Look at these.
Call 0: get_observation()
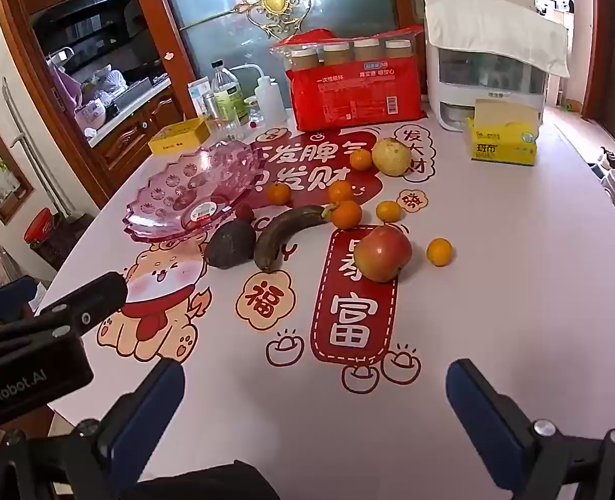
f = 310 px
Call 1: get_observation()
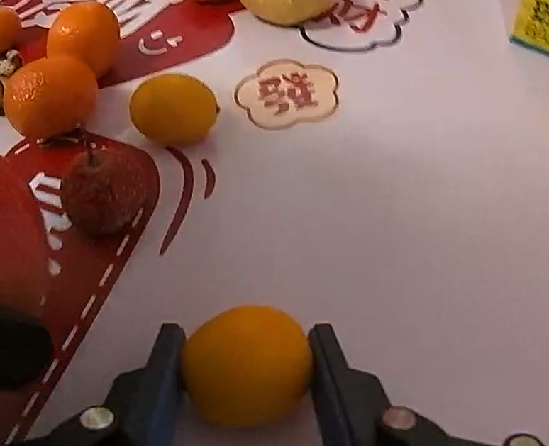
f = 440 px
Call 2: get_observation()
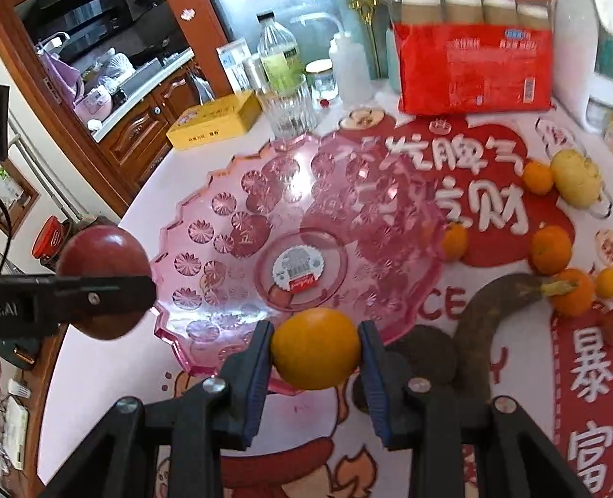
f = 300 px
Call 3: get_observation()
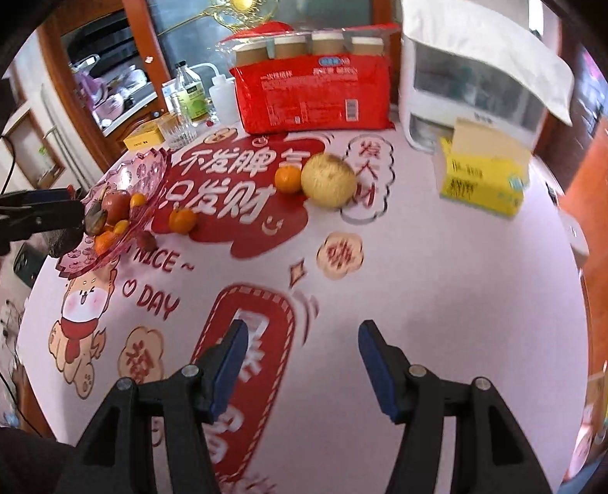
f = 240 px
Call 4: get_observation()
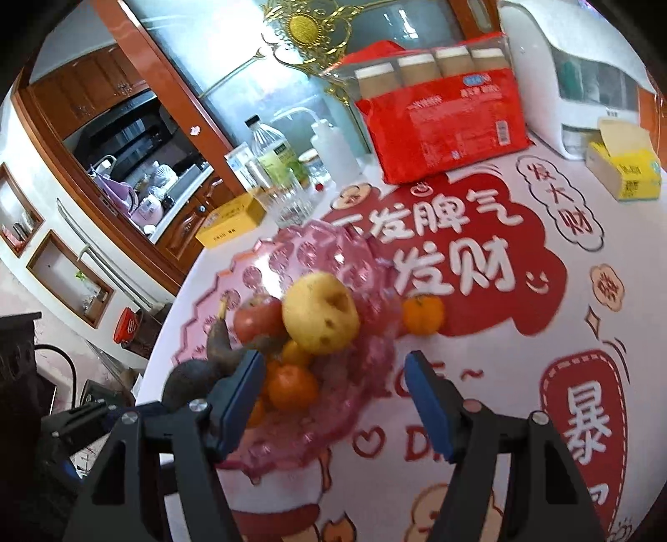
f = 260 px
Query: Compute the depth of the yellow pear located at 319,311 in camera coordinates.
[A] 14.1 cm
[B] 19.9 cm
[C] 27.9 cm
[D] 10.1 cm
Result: B
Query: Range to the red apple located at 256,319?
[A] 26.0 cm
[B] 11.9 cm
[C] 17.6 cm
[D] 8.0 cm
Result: A
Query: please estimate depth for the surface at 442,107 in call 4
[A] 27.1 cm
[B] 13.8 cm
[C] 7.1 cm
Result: A
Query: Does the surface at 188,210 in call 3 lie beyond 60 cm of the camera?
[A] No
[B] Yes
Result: A
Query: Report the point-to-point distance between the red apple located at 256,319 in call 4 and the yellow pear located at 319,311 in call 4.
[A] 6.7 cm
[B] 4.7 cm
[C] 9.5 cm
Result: C
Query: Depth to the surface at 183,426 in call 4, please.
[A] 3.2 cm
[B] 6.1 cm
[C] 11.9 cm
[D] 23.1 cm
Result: B
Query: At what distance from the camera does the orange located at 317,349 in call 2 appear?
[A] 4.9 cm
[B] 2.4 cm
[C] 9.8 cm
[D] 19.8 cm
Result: C
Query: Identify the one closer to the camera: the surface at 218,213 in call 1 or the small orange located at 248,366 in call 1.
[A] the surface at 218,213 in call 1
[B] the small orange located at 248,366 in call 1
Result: B
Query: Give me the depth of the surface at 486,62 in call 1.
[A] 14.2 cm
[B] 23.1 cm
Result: B
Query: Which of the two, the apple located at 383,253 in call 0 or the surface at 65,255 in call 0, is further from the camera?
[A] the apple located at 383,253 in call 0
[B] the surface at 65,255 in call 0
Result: B
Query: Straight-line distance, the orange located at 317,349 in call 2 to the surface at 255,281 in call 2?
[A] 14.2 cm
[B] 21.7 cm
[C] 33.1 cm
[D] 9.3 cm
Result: B
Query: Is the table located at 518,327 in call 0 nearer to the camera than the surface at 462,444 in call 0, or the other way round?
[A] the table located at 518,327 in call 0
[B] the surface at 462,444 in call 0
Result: B
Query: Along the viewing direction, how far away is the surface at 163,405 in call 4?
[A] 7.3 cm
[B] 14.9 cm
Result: B
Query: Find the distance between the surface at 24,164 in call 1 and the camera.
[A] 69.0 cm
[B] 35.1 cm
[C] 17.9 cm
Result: C
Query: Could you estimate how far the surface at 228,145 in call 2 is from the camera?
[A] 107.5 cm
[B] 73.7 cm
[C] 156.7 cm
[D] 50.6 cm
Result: D
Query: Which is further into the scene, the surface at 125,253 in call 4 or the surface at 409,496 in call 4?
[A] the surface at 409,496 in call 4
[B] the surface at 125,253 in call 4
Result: B
